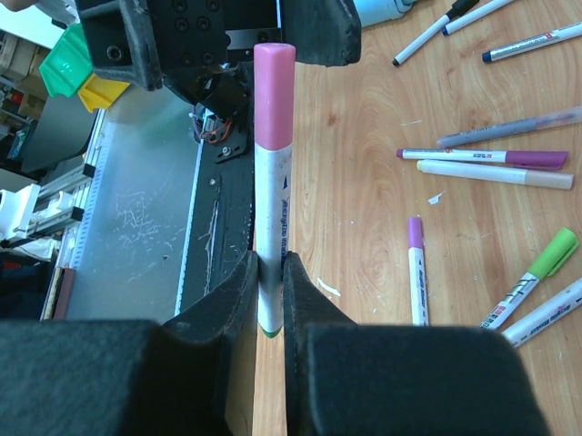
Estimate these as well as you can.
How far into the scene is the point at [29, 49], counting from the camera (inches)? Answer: 142.1
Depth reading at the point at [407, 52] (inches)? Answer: 15.7
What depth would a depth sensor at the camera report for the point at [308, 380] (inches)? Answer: 1.2
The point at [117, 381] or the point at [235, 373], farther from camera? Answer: point at [235, 373]
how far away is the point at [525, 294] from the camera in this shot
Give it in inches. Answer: 10.3
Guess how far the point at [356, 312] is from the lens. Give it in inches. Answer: 13.6
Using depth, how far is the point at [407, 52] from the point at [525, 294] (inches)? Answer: 11.2
